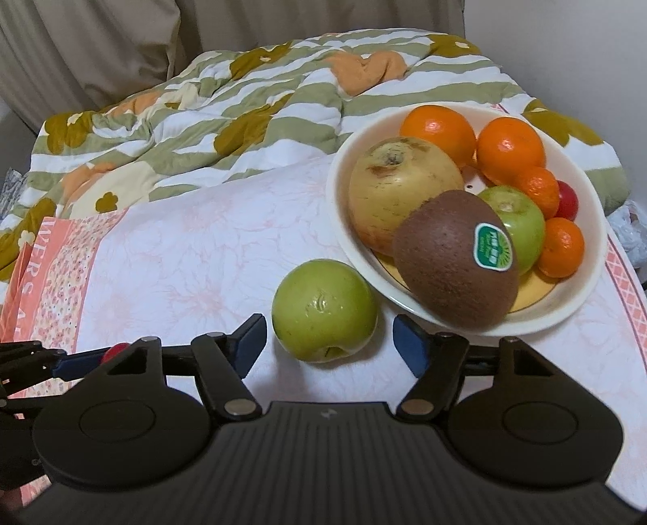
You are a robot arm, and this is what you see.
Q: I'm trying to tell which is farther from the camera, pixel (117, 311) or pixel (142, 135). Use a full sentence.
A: Of pixel (117, 311) and pixel (142, 135), the one farther from the camera is pixel (142, 135).
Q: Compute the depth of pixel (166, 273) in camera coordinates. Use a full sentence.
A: Pixel (166, 273) has a depth from the camera of 8.7 inches.
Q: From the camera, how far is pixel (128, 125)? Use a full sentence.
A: The picture puts pixel (128, 125) at a depth of 28.9 inches.
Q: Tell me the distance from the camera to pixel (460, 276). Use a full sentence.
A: From where the picture was taken, pixel (460, 276) is about 4.3 inches away.
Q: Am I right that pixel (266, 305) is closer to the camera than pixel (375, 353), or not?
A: No
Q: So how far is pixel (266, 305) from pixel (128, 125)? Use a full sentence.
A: The 3D distance between pixel (266, 305) and pixel (128, 125) comes to 35.4 inches.
